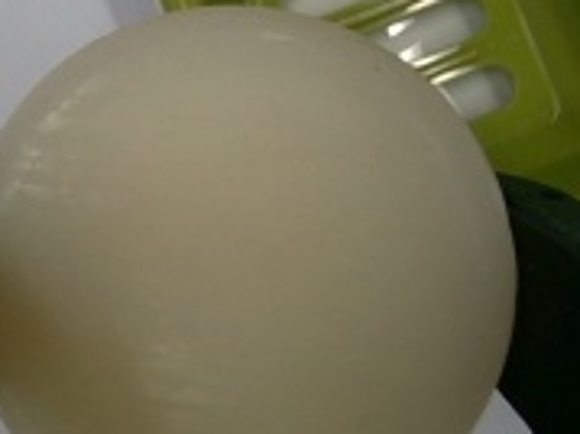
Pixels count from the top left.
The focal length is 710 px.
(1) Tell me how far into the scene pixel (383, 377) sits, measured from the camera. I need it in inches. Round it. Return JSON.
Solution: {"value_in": 3}
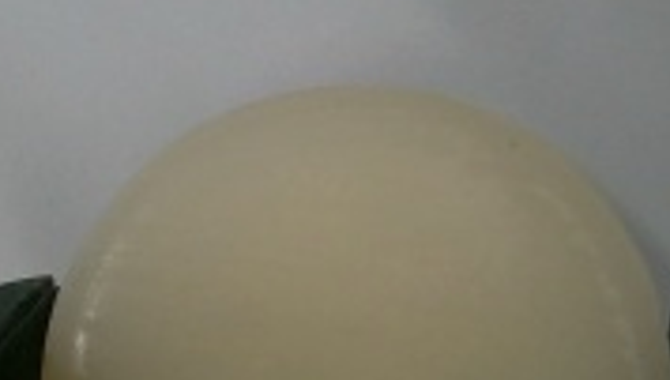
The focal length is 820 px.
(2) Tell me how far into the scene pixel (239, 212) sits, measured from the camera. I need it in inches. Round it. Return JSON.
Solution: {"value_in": 3}
